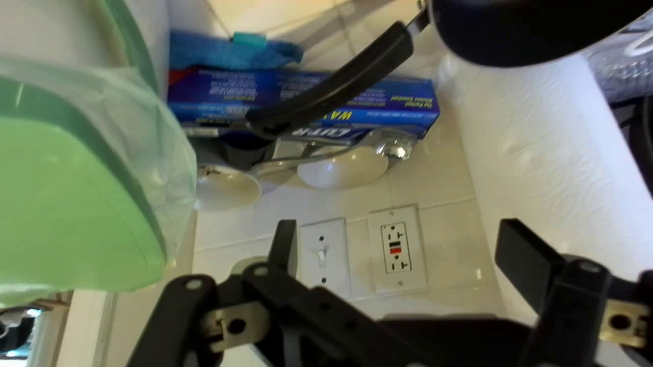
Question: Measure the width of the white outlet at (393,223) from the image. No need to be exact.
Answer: 0.07 m

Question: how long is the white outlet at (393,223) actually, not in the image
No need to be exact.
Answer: 0.11 m

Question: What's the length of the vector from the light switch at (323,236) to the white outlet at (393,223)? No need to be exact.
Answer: 0.10 m

